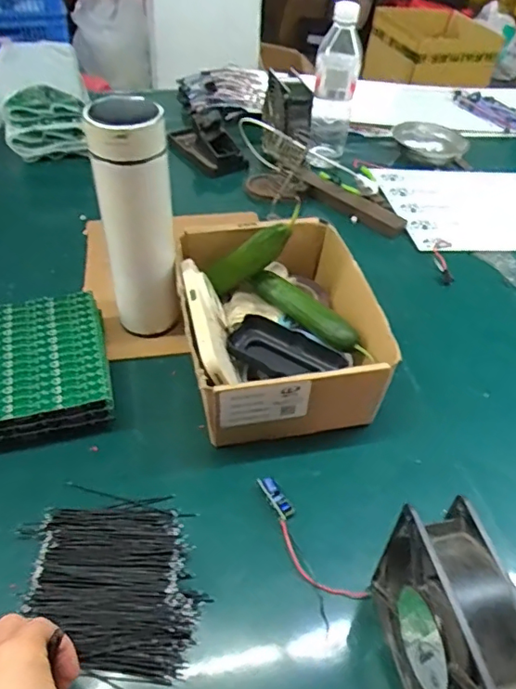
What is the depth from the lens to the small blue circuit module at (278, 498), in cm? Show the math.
Edge pixels: (263, 478), (290, 517)
Real size across the view ≈ 4.0 cm
Size in pixels = √((290 - 263)² + (517 - 478)²) = 47 px
Focal length ≈ 550 px
Distance from the camera = focal length × real size / size in pixels = 550 × 4.0 / 47 = 46.8 cm
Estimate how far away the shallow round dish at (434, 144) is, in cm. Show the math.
Edge pixels: (391, 131), (467, 151)
Real size across the view ≈ 13.5 cm
Size in pixels = √((467 - 391)² + (151 - 131)²) = 79 px
Distance from the camera = focal length × real size / size in pixels = 550 × 13.5 / 79 = 94.0 cm
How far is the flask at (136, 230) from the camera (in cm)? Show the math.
Edge pixels: (121, 94), (145, 336)
Real size across the view ≈ 23.2 cm
Size in pixels = √((145 - 121)² + (336 - 94)²) = 243 px
Distance from the camera = focal length × real size / size in pixels = 550 × 23.2 / 243 = 52.5 cm
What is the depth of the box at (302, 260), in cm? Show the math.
Edge pixels: (297, 219), (297, 437)
Real size across the view ≈ 21.4 cm
Size in pixels = 437 - 219 = 218 px
Distance from the camera = focal length × real size / size in pixels = 550 × 21.4 / 218 = 54.0 cm
